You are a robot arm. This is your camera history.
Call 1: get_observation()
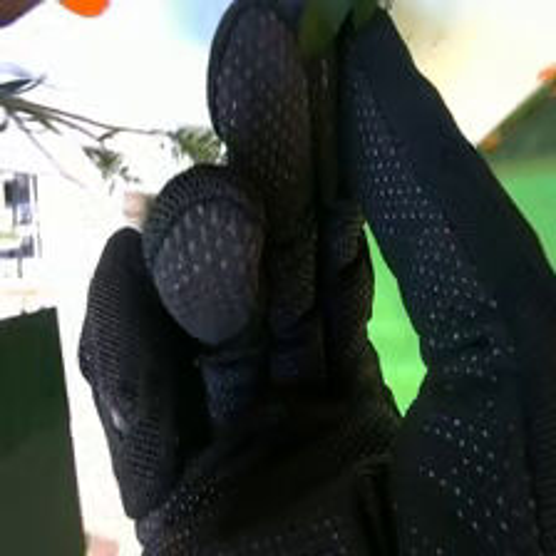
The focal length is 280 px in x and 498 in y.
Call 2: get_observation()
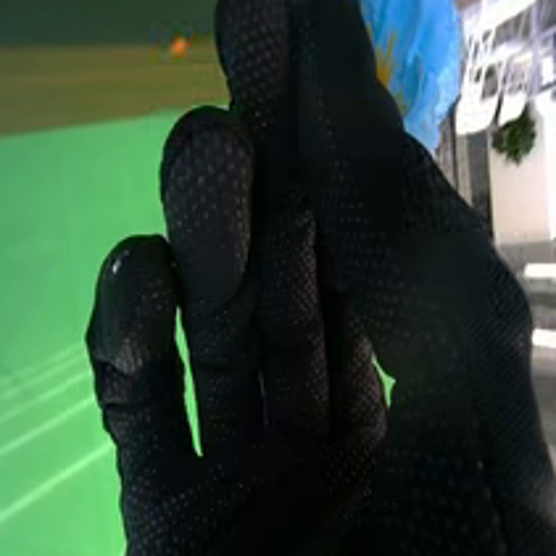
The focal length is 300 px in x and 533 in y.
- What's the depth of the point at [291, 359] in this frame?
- That's 10 cm.
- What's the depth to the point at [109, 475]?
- Roughly 37 cm.
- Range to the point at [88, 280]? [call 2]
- Roughly 37 cm from the viewpoint.
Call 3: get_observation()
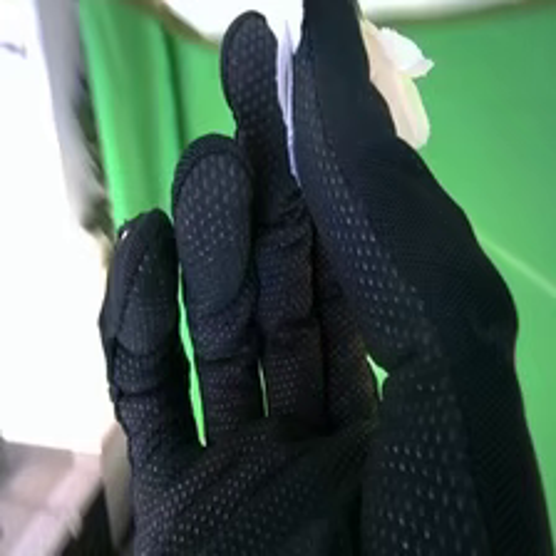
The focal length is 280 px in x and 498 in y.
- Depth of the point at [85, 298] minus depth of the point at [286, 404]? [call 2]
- The point at [85, 298] is 26 cm farther back.
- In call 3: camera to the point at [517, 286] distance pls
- 36 cm.
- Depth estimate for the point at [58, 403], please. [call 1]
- I'd estimate 62 cm.
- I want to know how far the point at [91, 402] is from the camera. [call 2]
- I'd estimate 36 cm.
